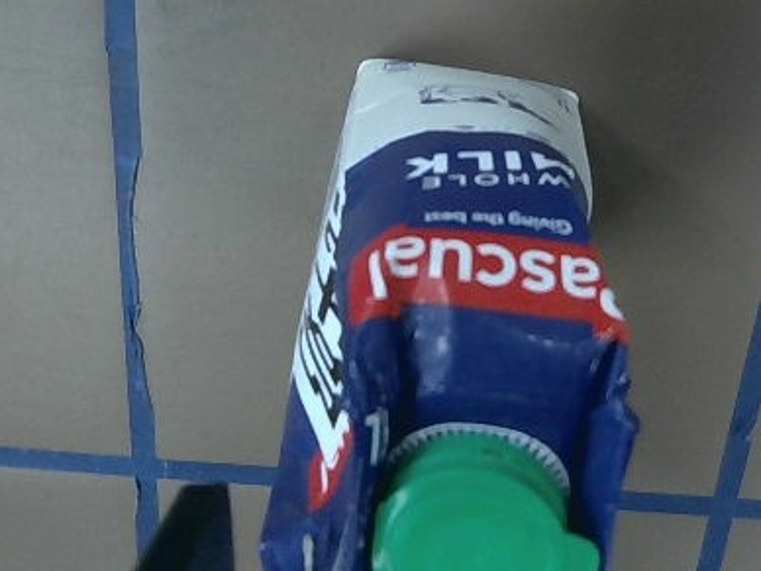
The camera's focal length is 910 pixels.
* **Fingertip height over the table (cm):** 16.8
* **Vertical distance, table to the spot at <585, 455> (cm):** 17.6
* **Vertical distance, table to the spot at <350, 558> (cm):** 18.8
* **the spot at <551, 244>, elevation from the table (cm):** 15.3
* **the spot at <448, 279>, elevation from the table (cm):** 16.3
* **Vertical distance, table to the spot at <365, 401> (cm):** 18.1
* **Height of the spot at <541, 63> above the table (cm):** 0.0
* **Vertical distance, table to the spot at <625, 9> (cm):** 0.0
